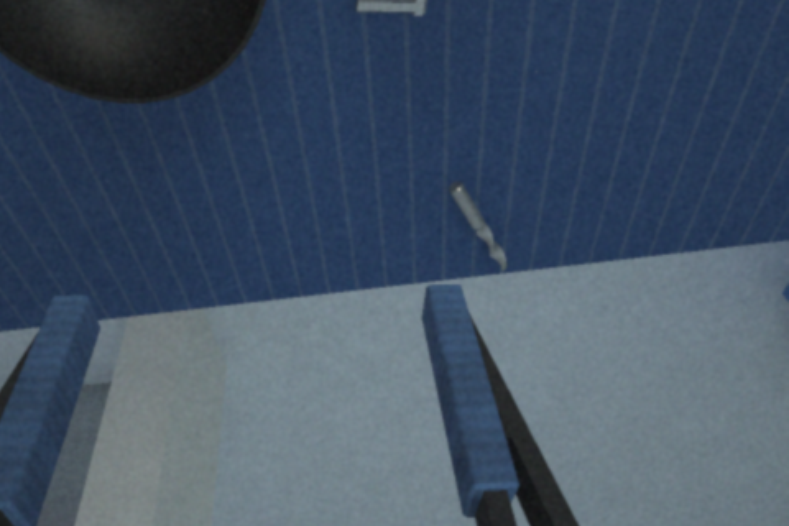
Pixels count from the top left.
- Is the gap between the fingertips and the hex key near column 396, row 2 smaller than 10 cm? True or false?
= false
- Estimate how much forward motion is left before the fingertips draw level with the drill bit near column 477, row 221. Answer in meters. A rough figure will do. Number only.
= 0.29
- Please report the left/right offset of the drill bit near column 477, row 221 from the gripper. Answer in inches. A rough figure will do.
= right: 6
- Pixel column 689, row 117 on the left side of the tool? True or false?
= false
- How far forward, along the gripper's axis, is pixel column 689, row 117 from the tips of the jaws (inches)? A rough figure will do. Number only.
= 12
